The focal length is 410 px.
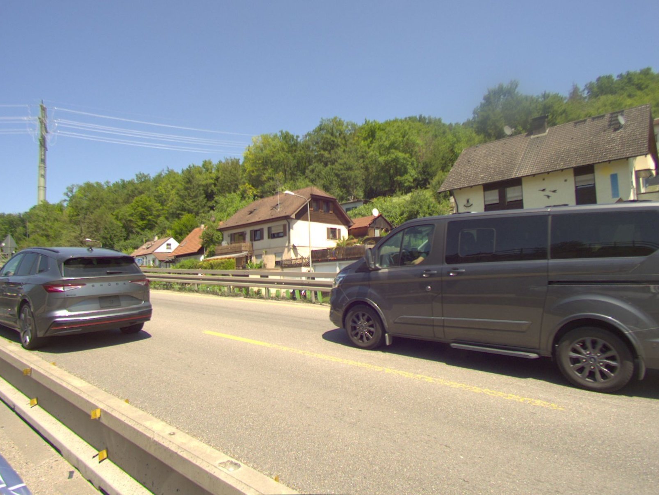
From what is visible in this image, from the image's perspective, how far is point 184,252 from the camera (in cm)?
5775

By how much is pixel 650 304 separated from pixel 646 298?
0.06m

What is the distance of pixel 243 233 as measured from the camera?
1801 inches

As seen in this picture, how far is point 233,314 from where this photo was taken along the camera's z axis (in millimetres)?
10003

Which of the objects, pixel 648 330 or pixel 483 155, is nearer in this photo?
pixel 648 330

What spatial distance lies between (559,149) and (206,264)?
113 ft

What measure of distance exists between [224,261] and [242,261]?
6.51 ft

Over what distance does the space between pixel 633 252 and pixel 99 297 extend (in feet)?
19.6

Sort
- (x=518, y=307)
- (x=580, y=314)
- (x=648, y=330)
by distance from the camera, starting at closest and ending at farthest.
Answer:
1. (x=648, y=330)
2. (x=580, y=314)
3. (x=518, y=307)

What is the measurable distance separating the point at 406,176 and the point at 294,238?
40.7 meters

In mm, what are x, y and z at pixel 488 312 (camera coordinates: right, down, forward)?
(1917, 757, 5086)

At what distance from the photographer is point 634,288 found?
426 centimetres

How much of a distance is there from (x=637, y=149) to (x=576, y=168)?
11.6ft

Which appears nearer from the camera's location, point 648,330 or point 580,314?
point 648,330

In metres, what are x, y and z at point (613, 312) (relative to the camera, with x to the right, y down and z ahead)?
(2.87, 0.64, 4.34)

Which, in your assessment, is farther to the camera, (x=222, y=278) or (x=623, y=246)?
(x=222, y=278)

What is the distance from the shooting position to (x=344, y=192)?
75941mm

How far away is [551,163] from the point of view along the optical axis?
3139 cm

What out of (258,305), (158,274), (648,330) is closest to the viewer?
(648,330)

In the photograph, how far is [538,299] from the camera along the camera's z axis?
15.5 ft

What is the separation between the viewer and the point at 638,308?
4202 millimetres

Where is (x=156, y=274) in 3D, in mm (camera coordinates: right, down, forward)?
(-2340, 359, 5412)

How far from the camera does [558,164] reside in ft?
101
